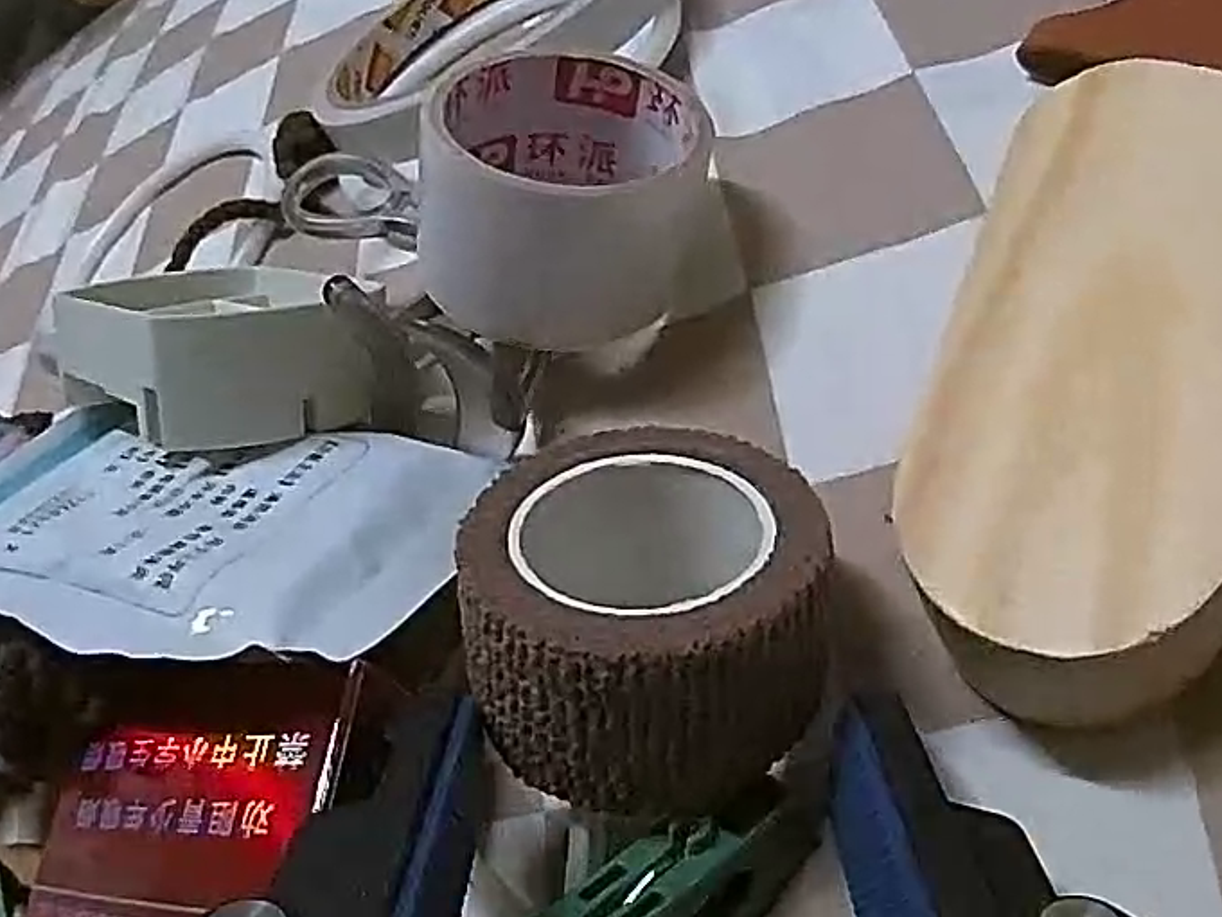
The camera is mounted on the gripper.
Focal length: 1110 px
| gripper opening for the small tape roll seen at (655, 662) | 0.036 meters. |
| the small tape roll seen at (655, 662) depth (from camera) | 0.099 meters. |
